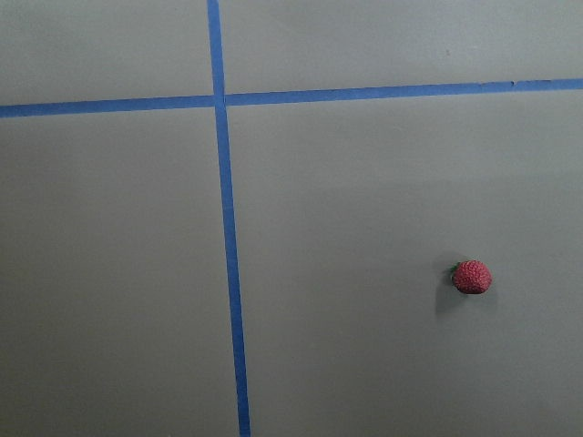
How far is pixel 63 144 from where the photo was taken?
0.356m

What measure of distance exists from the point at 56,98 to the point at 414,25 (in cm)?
31.4

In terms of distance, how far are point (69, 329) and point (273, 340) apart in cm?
17.6

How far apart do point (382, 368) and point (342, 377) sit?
0.038 meters

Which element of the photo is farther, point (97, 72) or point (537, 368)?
point (537, 368)

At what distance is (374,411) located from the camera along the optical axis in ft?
1.273

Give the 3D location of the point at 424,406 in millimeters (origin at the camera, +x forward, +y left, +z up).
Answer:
(392, -122, -172)

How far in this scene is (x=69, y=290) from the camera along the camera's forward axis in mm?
362

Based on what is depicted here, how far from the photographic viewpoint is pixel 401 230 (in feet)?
1.254

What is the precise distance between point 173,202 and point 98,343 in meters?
0.138

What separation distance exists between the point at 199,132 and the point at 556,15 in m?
0.340

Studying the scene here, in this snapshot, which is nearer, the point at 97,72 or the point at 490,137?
the point at 97,72

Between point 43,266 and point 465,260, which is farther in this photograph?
point 465,260

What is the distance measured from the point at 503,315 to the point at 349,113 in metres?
0.235

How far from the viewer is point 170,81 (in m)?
0.360

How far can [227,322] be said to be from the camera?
0.374 m

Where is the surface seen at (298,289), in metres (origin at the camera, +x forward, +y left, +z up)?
(0.377, -0.006, -0.061)

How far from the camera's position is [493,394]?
15.61 inches

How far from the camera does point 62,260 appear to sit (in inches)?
14.18

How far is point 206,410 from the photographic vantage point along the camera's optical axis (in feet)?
1.232

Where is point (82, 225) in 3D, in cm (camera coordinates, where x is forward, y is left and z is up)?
(36.0, 17.8, -0.4)
